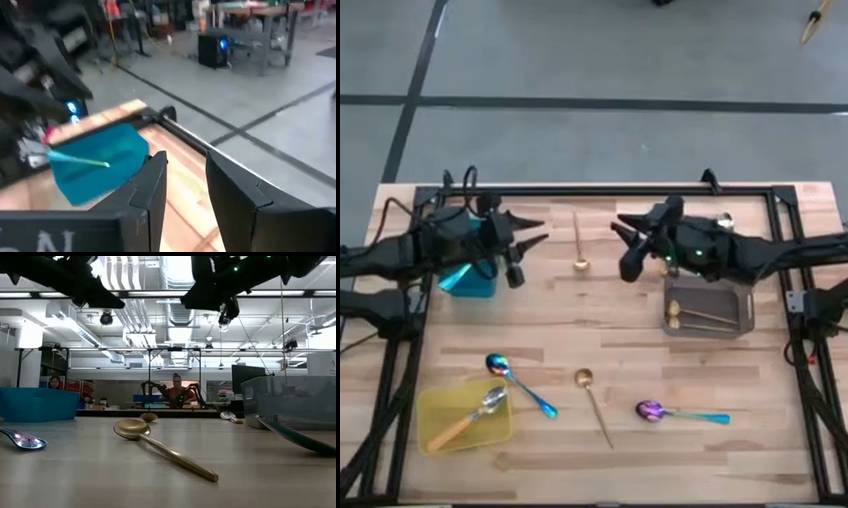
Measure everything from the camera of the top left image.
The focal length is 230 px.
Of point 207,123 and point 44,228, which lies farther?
point 207,123

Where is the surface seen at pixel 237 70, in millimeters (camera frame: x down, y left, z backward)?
(-832, -1031, -3379)

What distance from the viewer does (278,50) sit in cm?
330.3

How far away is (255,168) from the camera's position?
163.8cm

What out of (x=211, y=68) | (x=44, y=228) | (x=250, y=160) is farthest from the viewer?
(x=211, y=68)

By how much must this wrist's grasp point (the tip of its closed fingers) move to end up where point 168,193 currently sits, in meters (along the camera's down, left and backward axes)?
(0.112, 0.010, -0.330)

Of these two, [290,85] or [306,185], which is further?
[290,85]

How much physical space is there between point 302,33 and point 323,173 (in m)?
4.31

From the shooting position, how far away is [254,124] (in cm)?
212.7

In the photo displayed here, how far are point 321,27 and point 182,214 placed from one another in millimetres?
6154

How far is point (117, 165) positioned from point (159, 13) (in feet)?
16.84

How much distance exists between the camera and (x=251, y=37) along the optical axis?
3.11m

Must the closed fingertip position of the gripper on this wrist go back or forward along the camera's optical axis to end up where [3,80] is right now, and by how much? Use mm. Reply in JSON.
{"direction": "forward", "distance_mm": 87}

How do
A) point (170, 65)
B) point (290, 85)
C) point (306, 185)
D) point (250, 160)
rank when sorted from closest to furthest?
point (306, 185)
point (250, 160)
point (290, 85)
point (170, 65)

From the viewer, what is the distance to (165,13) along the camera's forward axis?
16.232ft

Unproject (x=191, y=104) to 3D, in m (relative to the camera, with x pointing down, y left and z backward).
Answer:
(-0.247, -0.263, -2.623)

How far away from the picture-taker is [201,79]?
10.588 feet

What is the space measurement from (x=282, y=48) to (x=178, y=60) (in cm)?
170.9

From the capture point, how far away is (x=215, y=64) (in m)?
3.43

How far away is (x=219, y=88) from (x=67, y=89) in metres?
2.82

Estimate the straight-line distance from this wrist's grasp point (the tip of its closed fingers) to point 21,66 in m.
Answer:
0.21

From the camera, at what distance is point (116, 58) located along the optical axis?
14.278ft

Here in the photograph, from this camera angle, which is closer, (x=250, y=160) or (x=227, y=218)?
(x=227, y=218)

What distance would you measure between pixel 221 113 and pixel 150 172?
2.38 meters

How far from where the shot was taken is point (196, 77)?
10.924 feet

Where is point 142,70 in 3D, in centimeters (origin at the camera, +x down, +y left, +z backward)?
(-94.5, 44.3, -386.1)

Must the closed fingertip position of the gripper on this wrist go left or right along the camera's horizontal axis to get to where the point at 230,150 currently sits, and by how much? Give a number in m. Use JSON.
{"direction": "right", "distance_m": 0.497}
